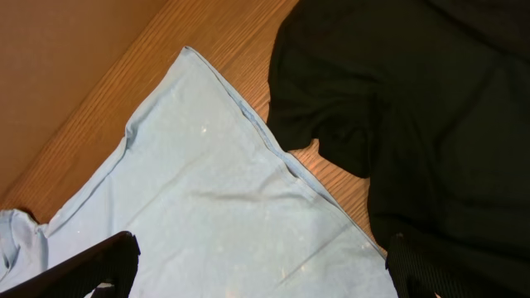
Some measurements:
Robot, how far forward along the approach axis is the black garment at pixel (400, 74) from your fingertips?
approximately 291 mm
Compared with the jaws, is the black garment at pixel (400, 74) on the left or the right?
right
